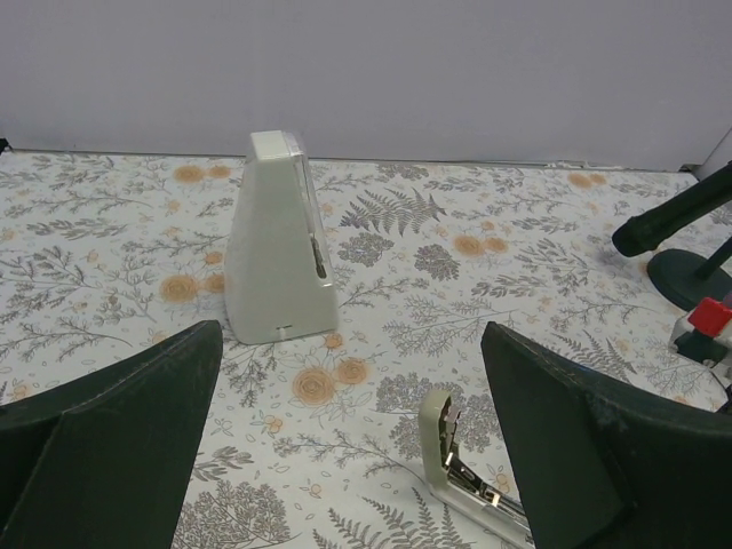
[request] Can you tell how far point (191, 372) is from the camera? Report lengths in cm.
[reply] Along the camera's viewing axis, point (191, 372) is 12.3 centimeters out.
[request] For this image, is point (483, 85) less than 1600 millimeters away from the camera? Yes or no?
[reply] Yes.
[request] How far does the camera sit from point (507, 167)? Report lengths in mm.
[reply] The z-distance from the camera to point (507, 167) is 732 millimeters.
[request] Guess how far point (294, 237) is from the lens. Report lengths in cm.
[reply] The camera is separated from point (294, 237) by 37.2 centimeters.
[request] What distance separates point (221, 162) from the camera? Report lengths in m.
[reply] Looking through the camera, point (221, 162) is about 0.632 meters away.
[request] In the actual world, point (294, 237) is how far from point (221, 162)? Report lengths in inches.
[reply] Point (221, 162) lies at a distance from point (294, 237) of about 12.7 inches.
